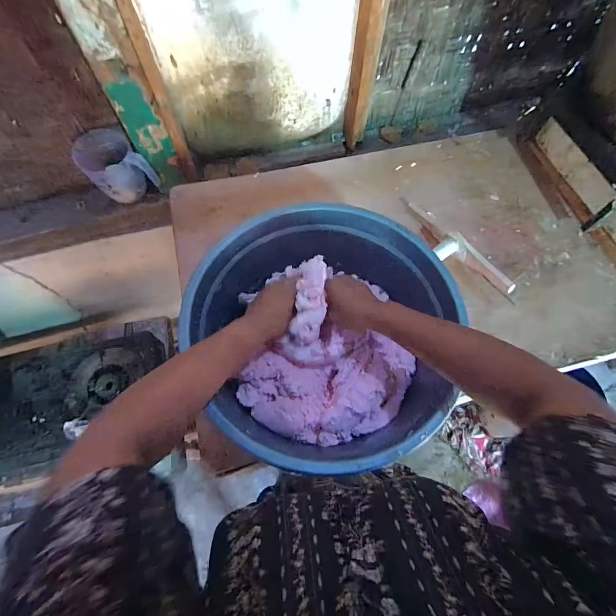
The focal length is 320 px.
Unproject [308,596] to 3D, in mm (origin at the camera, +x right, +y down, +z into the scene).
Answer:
(0, 197, 217)

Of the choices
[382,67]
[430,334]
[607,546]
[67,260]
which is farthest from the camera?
[67,260]

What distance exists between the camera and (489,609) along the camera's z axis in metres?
0.195

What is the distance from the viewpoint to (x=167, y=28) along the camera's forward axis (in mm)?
636

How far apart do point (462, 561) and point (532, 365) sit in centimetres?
21.1

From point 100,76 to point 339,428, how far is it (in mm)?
787

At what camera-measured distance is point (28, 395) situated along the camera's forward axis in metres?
0.967

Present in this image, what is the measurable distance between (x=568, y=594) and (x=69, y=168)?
3.792 feet

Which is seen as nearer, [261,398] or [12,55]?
[261,398]

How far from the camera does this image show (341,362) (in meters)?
0.542

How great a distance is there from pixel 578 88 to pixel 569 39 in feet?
1.512

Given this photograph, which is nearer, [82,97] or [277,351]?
[277,351]

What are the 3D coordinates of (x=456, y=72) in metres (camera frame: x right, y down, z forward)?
(0.429, -0.675, 0.931)

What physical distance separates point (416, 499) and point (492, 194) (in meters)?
0.767

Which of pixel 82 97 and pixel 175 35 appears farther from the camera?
pixel 82 97

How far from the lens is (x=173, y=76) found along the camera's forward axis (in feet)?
2.317

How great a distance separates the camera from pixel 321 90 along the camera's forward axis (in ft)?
2.743

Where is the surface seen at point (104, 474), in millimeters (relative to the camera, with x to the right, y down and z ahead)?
(-151, 125, 240)

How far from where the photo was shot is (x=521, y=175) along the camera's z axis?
828 mm

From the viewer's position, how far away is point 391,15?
75.4 centimetres

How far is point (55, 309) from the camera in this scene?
110.9cm

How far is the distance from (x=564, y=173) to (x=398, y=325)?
2.258ft

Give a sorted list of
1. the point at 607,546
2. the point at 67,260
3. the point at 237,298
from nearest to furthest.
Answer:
the point at 607,546 < the point at 237,298 < the point at 67,260
